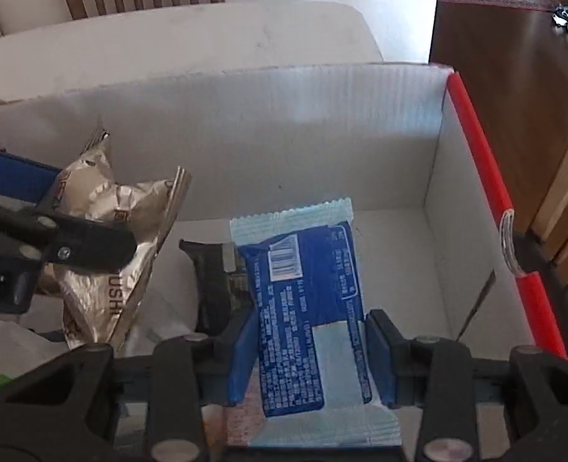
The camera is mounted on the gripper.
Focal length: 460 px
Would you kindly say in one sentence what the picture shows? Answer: The picture shows a robotic gripper around a blue packet inside a white cardboard box that also contains other wrapped items.
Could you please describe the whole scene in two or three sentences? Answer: A white cardboard box with red along one edge holds several packaged items, including a blue packet with a barcode, a dark packet behind it and some clear plastic. Black gripper fingers with blue inner pads are positioned on either side of the blue packet, while another dark gripper part at the left is next to a crumpled gold foil wrapper. Behind the box there is a pale surface, with brown flooring visible at the right.
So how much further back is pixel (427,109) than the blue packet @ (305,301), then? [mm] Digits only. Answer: 83
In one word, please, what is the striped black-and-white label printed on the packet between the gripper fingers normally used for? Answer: Scanning
